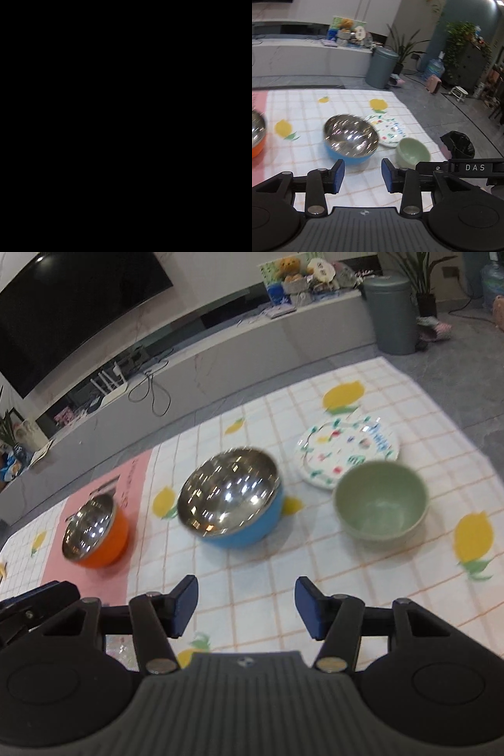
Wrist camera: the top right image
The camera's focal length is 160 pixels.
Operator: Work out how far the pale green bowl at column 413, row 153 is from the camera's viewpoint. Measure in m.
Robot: 0.427 meters
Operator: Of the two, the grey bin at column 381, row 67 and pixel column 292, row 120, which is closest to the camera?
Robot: pixel column 292, row 120
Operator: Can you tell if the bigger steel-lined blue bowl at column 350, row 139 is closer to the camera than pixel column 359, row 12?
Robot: yes
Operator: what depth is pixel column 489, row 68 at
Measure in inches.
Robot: 117.6 inches
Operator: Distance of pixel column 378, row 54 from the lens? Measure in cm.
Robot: 143.8 centimeters
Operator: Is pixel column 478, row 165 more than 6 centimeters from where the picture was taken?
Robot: yes
